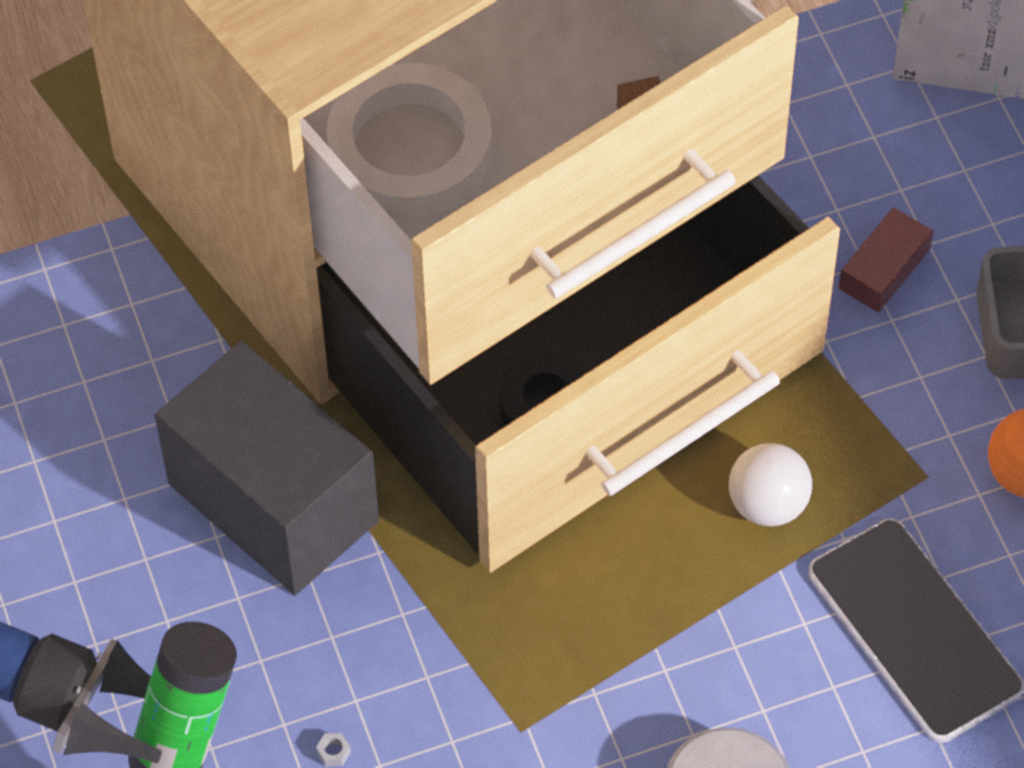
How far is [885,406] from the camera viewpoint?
2379mm

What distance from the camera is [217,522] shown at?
2.324 m

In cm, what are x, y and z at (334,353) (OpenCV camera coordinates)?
(-12.3, -2.1, 233.8)

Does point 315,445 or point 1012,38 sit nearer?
point 315,445

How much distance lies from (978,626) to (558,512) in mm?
295

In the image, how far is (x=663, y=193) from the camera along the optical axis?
7.203ft

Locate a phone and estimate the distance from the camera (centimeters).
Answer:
(916,630), 227.8 centimeters

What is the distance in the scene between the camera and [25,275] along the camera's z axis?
96.18 inches

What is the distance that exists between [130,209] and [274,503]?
34.0cm

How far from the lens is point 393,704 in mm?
2263

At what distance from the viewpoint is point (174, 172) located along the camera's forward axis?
2.375 metres

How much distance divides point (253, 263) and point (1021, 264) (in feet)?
1.801

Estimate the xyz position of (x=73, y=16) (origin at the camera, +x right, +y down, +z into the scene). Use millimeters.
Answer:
(-478, -400, 3669)

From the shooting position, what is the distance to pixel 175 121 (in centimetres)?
230.1

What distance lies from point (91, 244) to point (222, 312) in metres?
0.115

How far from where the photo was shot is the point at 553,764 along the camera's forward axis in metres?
2.239

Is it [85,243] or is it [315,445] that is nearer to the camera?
[315,445]
